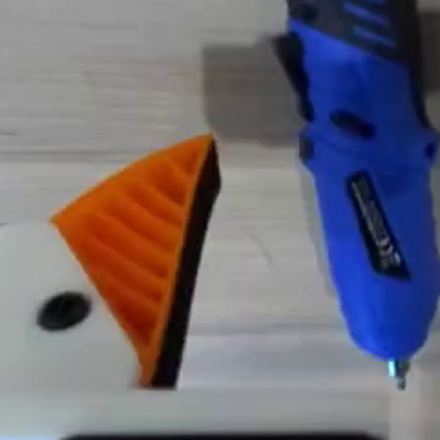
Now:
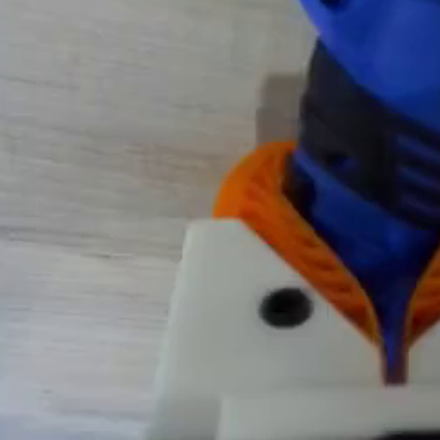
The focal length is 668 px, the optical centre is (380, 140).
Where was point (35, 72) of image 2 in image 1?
[106, 18]
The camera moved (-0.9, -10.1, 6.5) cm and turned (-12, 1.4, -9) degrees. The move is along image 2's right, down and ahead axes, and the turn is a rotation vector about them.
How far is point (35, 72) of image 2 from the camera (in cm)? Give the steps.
In image 1: (106, 18)
Lens distortion: small
Corrected for the turn = (106, 18) rotated by (12, -1.4, 9) degrees = (102, -184)
Disparity in y = -184 - 72 = -256 px
Pixels from centre = -184 - 140 = -324 px
Depth = (focal length × move down - pixels from centre × move ahead) / disparity = (668 × (-10.1) - (-324) × 6.5) / (-256) = (-6746.8 - (-2106)) / (-256) = -4640.8 / (-256) = 18.1 cm
